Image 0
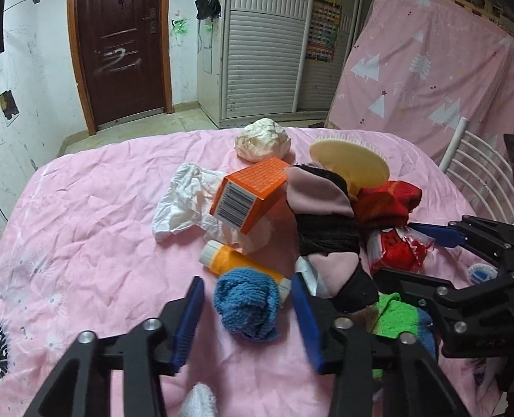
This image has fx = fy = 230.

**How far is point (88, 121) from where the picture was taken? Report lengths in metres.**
Approx. 1.63 m

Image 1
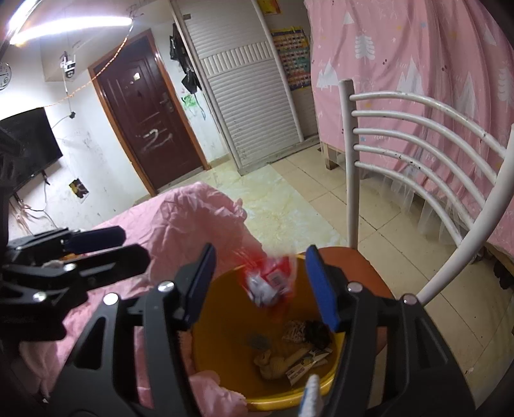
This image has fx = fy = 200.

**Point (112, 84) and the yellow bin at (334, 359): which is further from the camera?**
Point (112, 84)

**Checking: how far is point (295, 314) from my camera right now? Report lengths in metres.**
Approx. 0.39 m

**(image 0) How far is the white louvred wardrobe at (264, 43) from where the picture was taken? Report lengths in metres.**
Approx. 1.45 m

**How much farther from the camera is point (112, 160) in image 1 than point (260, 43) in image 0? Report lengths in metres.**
0.55 m

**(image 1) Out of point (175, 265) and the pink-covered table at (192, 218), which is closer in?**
Point (175, 265)

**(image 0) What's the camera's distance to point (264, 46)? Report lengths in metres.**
Approx. 1.47 m

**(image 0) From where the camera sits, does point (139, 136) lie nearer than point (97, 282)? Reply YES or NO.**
NO

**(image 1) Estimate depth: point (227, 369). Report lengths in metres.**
Approx. 0.24 m

